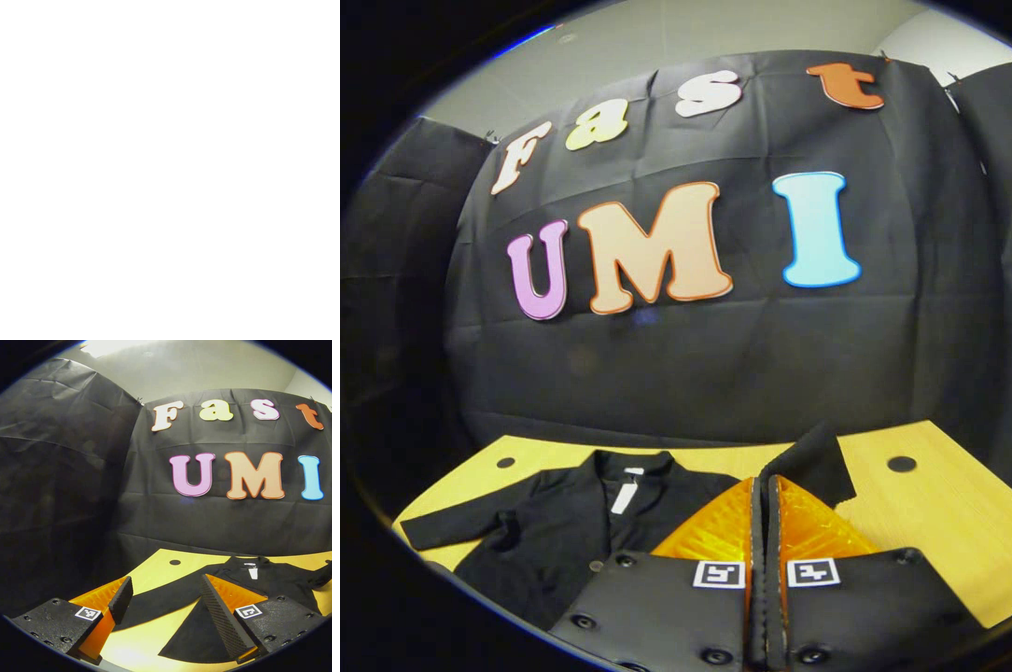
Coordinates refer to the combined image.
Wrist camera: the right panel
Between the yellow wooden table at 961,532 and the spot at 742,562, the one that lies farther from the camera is the yellow wooden table at 961,532.
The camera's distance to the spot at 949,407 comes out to 50 cm.
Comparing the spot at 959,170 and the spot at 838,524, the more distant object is the spot at 959,170.
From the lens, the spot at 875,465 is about 38 cm away.
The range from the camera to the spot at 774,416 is 64 cm.
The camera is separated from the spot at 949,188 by 45 cm.
